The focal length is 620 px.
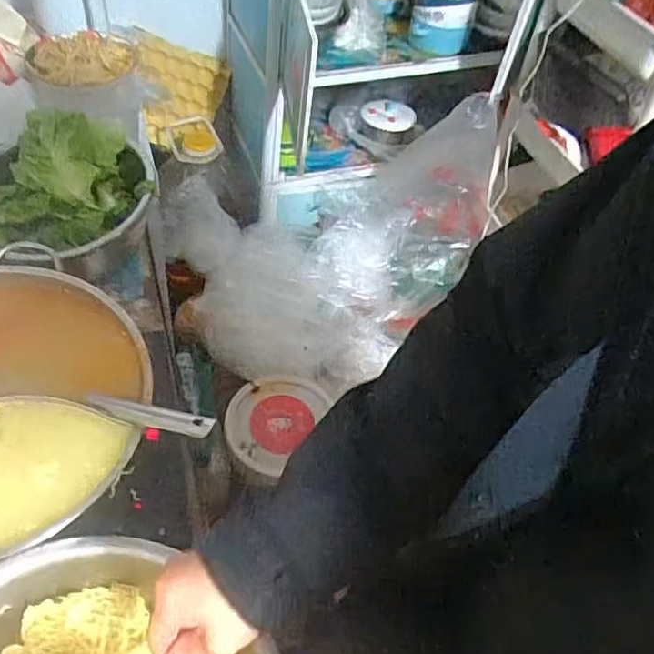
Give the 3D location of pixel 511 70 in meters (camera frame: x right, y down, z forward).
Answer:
(0.378, -0.531, 1.306)

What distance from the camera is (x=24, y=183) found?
2.662 feet

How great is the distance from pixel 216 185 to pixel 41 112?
681mm

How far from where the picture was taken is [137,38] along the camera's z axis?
4.483 feet

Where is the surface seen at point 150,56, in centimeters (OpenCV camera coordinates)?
(-42.0, -64.5, 141.6)

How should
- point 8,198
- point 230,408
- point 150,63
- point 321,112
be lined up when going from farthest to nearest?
point 321,112
point 150,63
point 230,408
point 8,198

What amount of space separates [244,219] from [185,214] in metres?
0.164

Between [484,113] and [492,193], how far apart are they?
0.270m

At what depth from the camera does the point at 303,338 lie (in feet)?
4.709

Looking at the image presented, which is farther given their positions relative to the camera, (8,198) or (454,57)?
(454,57)

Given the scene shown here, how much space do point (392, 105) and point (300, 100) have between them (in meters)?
0.433

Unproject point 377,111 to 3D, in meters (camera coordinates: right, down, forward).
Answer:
(0.126, -0.553, 1.586)

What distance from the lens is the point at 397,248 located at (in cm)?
154.3

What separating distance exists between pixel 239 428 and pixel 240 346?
0.188m

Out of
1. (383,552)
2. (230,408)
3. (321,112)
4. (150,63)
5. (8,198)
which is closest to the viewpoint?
(383,552)

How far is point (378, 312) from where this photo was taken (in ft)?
4.943

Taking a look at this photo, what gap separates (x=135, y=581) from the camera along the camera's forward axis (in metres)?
0.592

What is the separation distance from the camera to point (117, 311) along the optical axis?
0.688m

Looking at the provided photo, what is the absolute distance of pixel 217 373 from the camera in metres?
1.312

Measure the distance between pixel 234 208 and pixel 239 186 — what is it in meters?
0.060

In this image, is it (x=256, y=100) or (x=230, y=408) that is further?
(x=256, y=100)

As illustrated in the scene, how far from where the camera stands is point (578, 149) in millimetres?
1302

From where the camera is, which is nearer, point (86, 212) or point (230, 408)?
point (86, 212)
